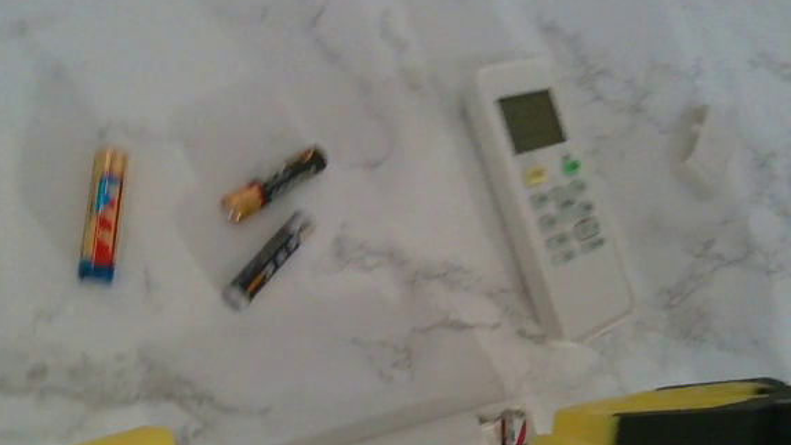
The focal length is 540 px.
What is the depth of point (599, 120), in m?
0.29
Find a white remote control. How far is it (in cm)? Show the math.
Position in the image: (547, 190)
Endpoints: (502, 64), (597, 332)
Apparent size = √((597 − 502)² + (332 − 64)²) = 284 px
Real size ≈ 12.9 cm
Depth = focal length × real size / apparent size = 540 × 12.9 / 284 = 24.5 cm
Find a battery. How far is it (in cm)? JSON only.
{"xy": [253, 196], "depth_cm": 18.7}
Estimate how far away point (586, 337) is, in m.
0.24
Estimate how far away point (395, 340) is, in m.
0.21
